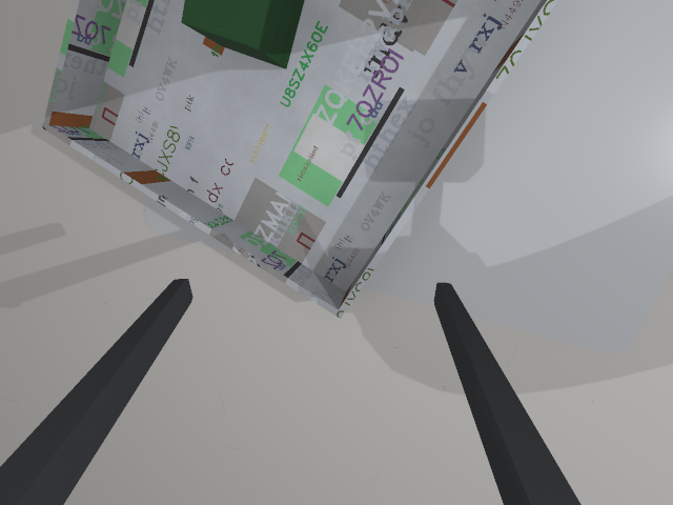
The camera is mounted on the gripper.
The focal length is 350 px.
wrist-cam fingertip alignment to the cube - Left by 3.8cm; up by 7.6cm
remaining stroke from fingertips to the tray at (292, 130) - 13.9cm
the point at (274, 457) side-to-side offset from the jaws - Left by 4.8cm
